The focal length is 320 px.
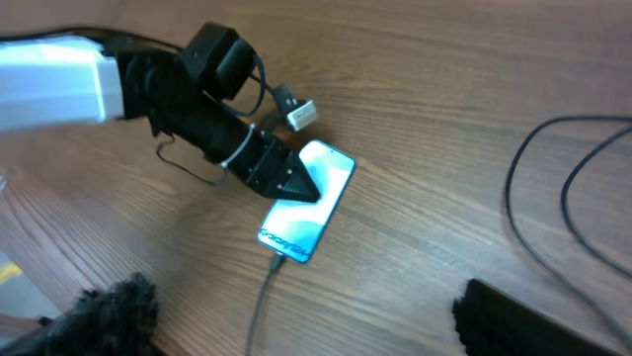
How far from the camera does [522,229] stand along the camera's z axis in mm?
361

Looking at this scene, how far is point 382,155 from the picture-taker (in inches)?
17.45

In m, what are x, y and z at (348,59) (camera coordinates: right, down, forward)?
(0.056, -0.187, 0.514)

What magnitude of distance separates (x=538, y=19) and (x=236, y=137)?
0.439 metres

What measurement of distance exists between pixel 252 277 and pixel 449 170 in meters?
0.300

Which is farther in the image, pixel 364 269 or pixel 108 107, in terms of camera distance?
pixel 364 269

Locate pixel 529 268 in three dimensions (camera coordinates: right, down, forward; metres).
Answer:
(0.237, 0.101, 0.348)

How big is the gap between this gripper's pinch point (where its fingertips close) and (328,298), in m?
0.332

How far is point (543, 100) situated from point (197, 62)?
0.413m

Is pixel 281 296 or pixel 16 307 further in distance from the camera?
pixel 16 307

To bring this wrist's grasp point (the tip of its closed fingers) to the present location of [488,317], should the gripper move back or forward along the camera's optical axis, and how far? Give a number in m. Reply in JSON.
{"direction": "back", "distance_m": 0.017}

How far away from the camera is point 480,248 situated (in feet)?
1.210

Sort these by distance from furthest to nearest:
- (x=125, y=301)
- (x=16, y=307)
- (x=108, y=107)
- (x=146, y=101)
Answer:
(x=16, y=307) > (x=146, y=101) > (x=108, y=107) > (x=125, y=301)

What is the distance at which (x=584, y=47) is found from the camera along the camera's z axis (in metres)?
0.404

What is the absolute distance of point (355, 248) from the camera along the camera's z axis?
1.358 ft

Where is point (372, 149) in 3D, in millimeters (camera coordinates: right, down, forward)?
(84, -37, 451)

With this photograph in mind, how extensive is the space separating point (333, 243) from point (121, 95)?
291 millimetres

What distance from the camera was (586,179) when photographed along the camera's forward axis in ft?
1.172

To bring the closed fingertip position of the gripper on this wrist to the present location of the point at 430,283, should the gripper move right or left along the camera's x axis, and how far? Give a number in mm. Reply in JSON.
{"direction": "right", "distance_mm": 137}

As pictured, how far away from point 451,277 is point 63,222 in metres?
0.669

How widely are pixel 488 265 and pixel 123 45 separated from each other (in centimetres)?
42.2

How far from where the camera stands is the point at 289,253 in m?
0.430

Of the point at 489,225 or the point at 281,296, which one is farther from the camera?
the point at 281,296

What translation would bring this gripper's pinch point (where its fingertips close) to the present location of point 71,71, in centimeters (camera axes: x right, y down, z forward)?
(-17.3, -11.0, 13.3)

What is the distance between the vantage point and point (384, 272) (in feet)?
1.290

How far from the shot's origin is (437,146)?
42.3cm

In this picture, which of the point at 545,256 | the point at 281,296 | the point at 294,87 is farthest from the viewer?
the point at 294,87
